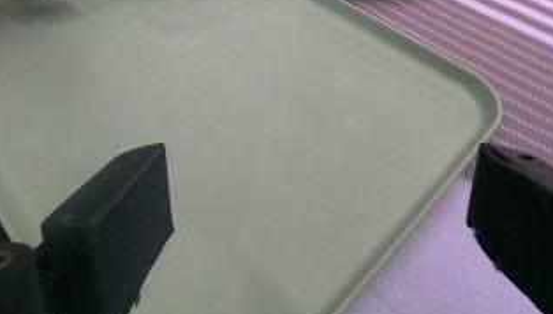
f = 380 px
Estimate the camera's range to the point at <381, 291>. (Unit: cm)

Close to 19 cm.

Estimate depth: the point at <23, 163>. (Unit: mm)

233 mm, roughly.

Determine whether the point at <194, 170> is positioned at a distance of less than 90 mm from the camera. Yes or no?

no

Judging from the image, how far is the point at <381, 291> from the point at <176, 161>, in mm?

approx 134 mm

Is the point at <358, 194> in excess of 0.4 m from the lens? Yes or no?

no

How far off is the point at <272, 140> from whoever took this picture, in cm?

Maybe 24 cm.

